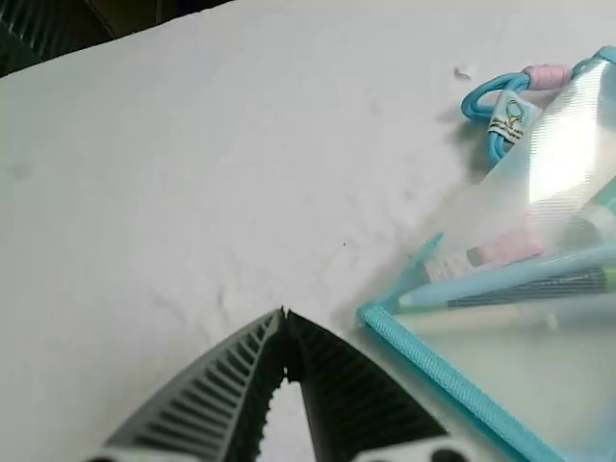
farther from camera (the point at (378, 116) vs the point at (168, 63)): the point at (168, 63)
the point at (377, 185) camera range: 26.7 centimeters
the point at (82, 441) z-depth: 23.5 centimeters
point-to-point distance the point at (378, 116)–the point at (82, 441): 26.2 centimeters
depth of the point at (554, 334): 20.3 centimeters
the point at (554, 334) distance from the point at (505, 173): 8.6 centimeters
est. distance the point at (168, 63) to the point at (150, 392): 27.8 centimeters
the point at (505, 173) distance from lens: 23.5 centimeters
